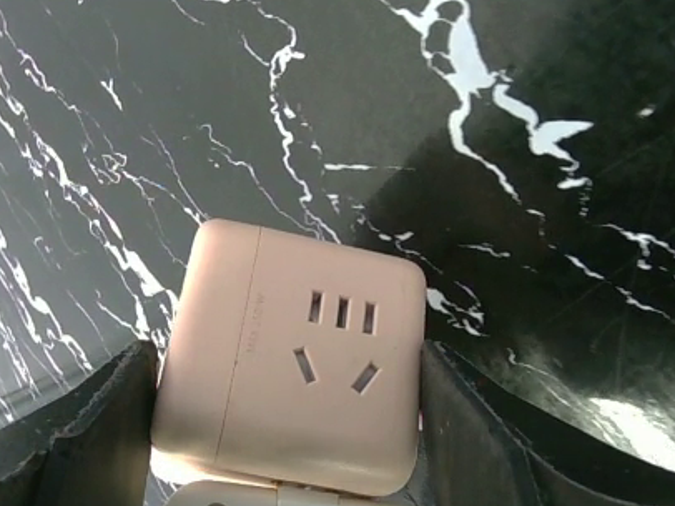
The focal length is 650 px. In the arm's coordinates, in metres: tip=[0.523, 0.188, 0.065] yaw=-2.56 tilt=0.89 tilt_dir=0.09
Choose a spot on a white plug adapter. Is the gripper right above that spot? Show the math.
White plug adapter: at (293, 368)
Spot straight below the gripper: (289, 359)
Offset right in the image ≈ 0.010 m
Offset up in the image ≈ 0.006 m
Image right, in the arm's axes = (cos(yaw), sin(yaw)) = (cos(-2.56), sin(-2.56)) = (-0.836, -0.549)
Image up, in the arm's axes = (-sin(yaw), cos(yaw)) = (0.549, -0.836)
Move = offset right × image right + offset up × image up = 0.010 × (-0.836, -0.549) + 0.006 × (0.549, -0.836) = (-0.005, -0.011) m
New position = tip + move = (0.523, 0.188) + (-0.005, -0.011) = (0.518, 0.177) m
Length of the move = √((-0.005)² + (-0.011)²) = 0.012 m
Lined up (within 0.02 m)? 0.012 < 0.02, so yes
